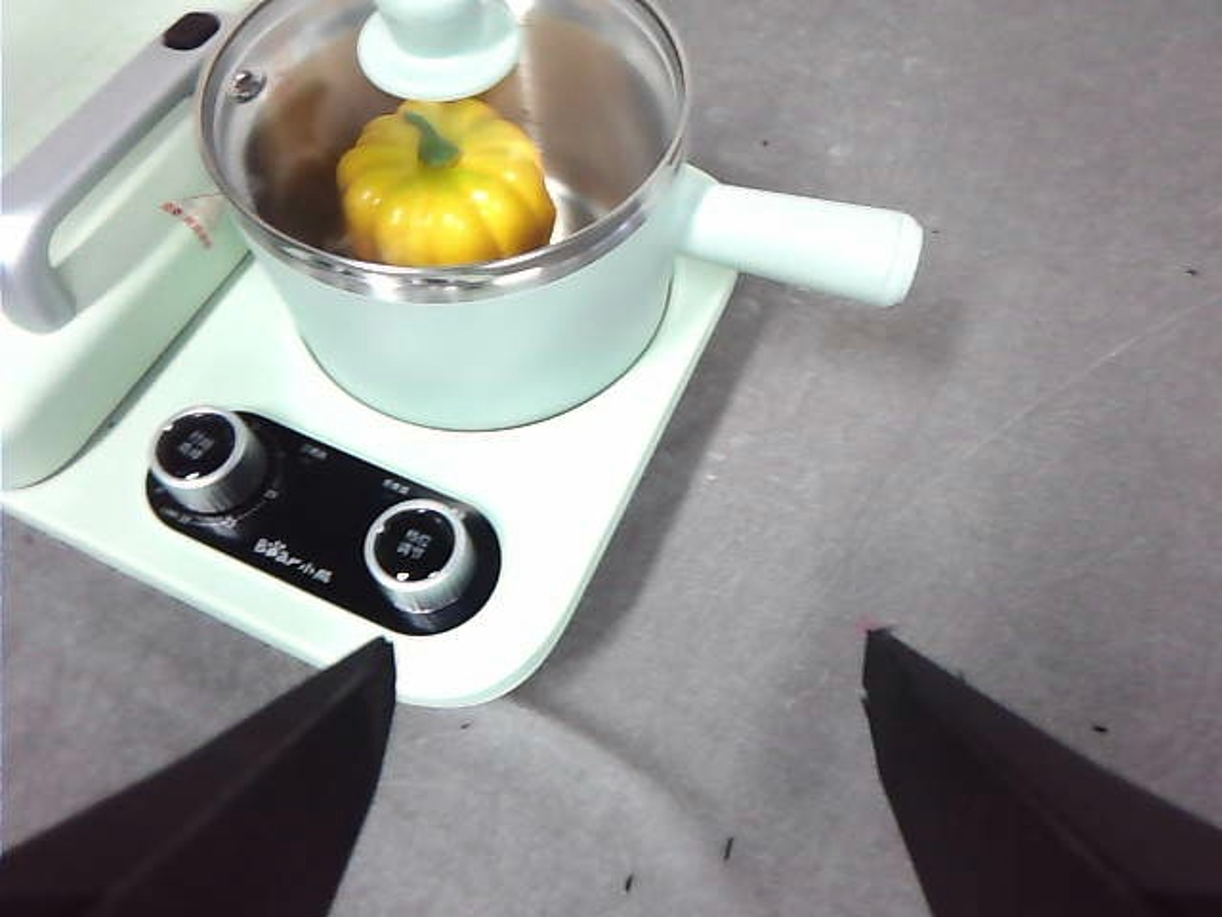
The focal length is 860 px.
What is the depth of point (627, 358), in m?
0.33
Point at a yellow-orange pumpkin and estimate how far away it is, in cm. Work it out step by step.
Pixel: (443, 182)
Endpoints: (338, 187), (543, 180)
Size in the image = √((543 - 338)² + (187 - 180)²) = 205 px
Real size ≈ 7.6 cm
Distance from the camera = focal length · real size / size in the image = 860 · 7.6 / 205 = 31.9 cm
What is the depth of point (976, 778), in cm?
8.8
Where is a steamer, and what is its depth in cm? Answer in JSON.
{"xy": [480, 335], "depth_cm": 27.0}
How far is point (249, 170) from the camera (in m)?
0.29
